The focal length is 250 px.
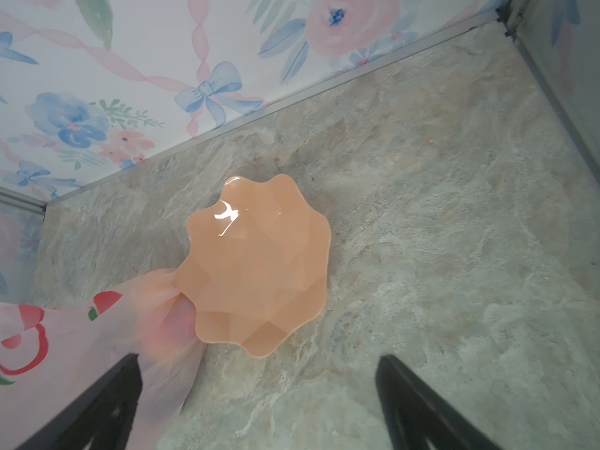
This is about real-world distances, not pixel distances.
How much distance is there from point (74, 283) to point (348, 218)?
2.110 feet

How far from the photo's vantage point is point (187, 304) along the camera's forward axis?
0.381 m

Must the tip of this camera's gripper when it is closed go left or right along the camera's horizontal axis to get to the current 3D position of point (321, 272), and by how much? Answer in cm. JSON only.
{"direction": "right", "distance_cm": 4.0}

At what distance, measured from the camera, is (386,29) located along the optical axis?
1.508ft

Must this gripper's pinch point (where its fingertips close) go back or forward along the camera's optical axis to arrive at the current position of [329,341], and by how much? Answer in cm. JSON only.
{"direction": "forward", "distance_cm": 27.5}

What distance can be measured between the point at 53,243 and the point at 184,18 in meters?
0.646

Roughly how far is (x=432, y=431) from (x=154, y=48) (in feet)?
1.788

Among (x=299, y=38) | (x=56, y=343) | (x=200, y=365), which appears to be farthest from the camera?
(x=299, y=38)

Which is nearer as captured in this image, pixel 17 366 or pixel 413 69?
pixel 17 366

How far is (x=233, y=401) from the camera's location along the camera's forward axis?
1.233ft

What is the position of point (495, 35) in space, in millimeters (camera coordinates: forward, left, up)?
(445, -300, 277)

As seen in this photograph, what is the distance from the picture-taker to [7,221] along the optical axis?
2.007ft

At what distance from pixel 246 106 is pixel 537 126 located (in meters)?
0.470

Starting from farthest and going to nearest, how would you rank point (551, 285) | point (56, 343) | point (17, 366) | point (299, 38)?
1. point (299, 38)
2. point (551, 285)
3. point (56, 343)
4. point (17, 366)

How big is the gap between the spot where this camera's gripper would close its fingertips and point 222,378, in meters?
0.362

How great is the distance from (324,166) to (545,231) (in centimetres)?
28.9

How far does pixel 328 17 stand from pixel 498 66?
0.267m

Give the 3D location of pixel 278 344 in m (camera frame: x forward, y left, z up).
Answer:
(0.326, 0.030, -0.144)

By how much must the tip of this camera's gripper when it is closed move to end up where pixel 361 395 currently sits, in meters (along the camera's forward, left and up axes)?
(0.250, -0.091, -0.156)

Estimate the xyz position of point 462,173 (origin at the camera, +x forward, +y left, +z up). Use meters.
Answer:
(0.395, -0.225, 0.068)

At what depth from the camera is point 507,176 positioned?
1.249 feet

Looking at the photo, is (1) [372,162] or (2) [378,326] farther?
(1) [372,162]

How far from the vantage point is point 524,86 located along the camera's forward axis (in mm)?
412

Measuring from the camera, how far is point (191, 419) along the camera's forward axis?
383 mm

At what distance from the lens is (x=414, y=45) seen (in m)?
0.480

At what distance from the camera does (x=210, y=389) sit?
389 mm

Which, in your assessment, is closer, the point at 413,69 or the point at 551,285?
the point at 551,285
